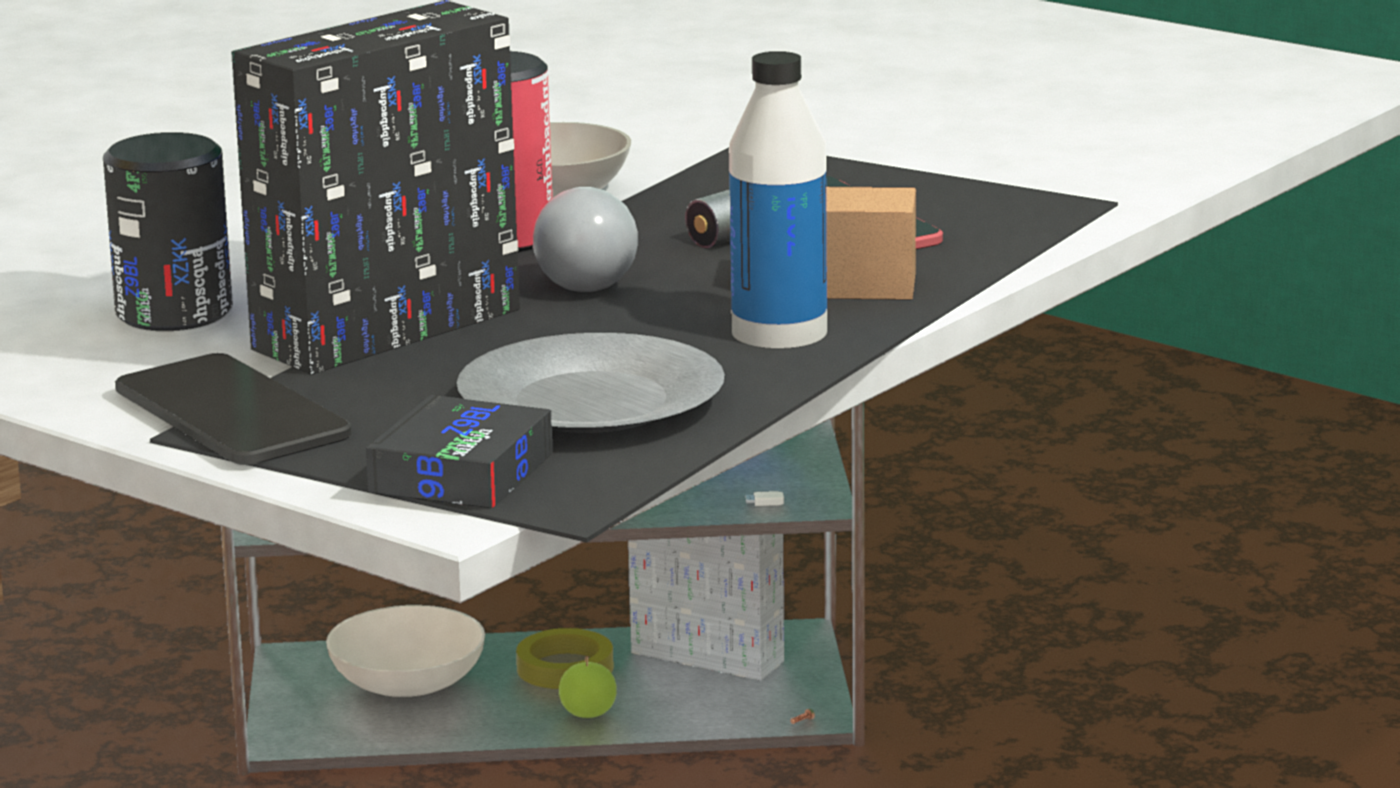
1. Pick the farther one: the bottle located at <778, 211> or the spot at pixel <59, 190>.
The spot at pixel <59, 190>
2. Pick the farther one: the can located at <168, 231> or the spot at pixel <1261, 301>.
The spot at pixel <1261, 301>
3. The plate located at <595, 379> — depth? Answer in m. No need to be exact.
2.2 meters
4. The box located at <376, 183> is how far from the camera? Answer in m. No need to be exact.
2.2 meters
5. the camera and the spot at pixel <896, 11> more than 1 meter apart? Yes or no?
Yes
